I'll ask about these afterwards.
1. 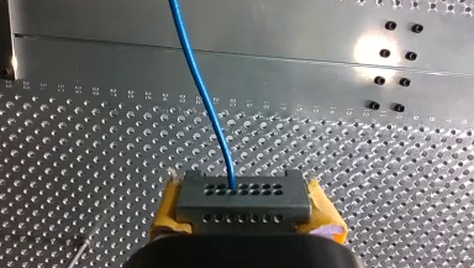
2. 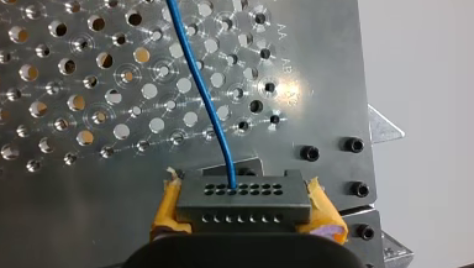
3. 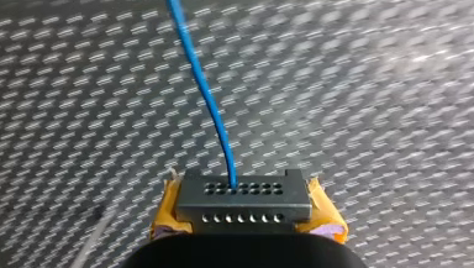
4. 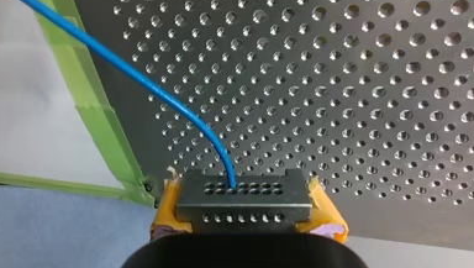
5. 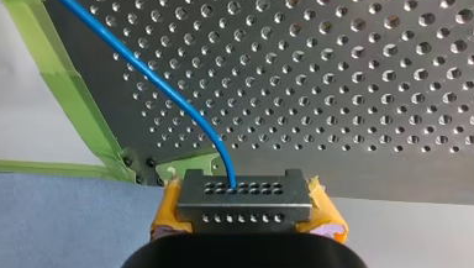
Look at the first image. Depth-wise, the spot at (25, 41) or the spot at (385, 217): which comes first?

the spot at (25, 41)

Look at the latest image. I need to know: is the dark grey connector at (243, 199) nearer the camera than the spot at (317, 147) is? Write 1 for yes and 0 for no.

1

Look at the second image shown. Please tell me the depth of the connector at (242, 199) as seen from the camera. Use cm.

12.0 cm

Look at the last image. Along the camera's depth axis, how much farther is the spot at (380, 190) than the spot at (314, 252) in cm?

25.9 cm

